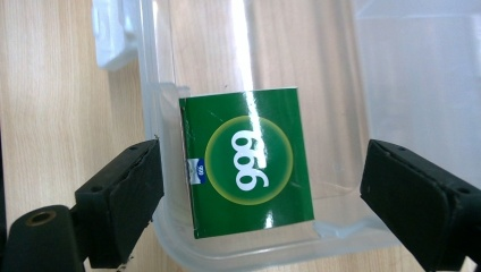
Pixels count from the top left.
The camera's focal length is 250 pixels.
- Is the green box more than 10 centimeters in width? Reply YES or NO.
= NO
